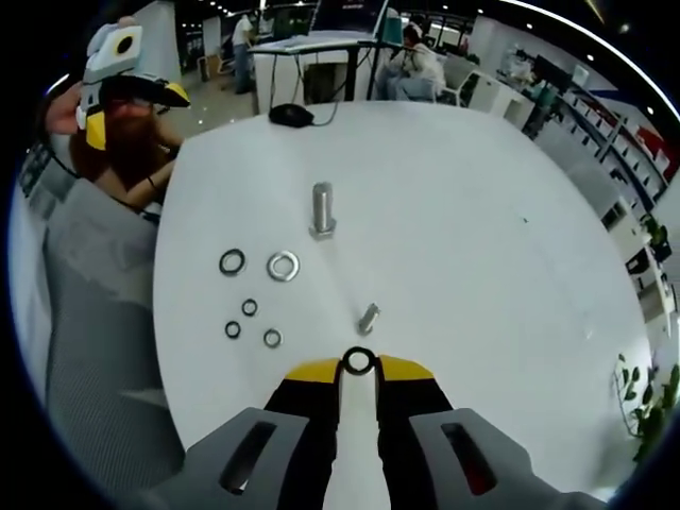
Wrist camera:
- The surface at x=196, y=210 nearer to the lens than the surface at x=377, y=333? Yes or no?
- No.
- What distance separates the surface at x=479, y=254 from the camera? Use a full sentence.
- From the viewpoint of this photo, the surface at x=479, y=254 is 26.8 centimeters away.
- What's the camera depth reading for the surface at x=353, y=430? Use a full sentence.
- The estimated depth of the surface at x=353, y=430 from the camera is 16.0 centimeters.
